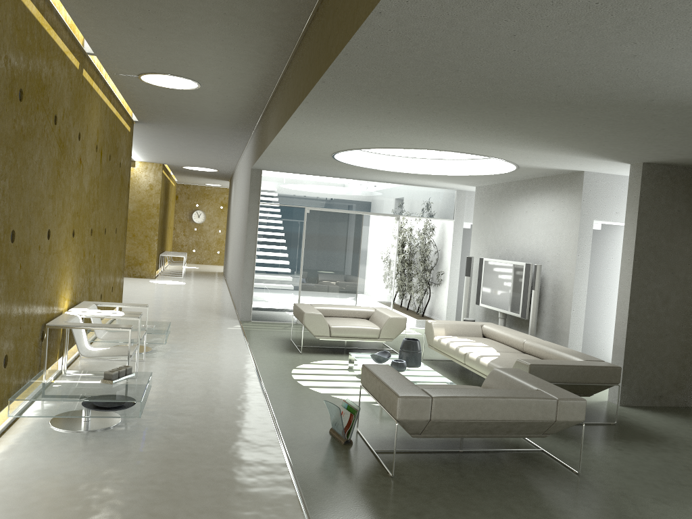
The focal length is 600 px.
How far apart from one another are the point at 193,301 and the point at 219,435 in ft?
27.5

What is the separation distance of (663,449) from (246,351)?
4.97m

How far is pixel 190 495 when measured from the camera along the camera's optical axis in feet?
11.9

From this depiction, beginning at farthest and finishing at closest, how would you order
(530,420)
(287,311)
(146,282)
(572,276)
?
(146,282), (287,311), (572,276), (530,420)

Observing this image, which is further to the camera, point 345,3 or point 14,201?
point 14,201

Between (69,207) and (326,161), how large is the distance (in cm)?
381

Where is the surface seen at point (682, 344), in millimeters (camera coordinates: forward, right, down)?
(6805, 3818, 971)

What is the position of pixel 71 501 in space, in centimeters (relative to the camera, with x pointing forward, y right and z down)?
(344, -158, 139)

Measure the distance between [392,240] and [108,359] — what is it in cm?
578

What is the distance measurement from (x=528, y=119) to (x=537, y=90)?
0.95 meters

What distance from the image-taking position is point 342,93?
449 cm

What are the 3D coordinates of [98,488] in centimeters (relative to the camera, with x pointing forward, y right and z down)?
(362, -150, 138)

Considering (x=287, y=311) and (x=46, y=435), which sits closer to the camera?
(x=46, y=435)

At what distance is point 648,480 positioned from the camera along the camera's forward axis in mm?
4465

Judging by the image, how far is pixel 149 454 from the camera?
422 centimetres

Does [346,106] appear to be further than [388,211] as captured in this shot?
No

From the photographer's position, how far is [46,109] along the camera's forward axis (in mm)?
4895

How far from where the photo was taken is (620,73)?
3478 mm

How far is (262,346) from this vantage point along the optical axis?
846cm

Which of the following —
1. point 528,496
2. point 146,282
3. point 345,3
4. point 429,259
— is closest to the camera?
point 345,3

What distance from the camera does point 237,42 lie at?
5407 mm

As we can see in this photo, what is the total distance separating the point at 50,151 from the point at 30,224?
77 cm

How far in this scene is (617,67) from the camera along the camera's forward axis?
3.37 meters
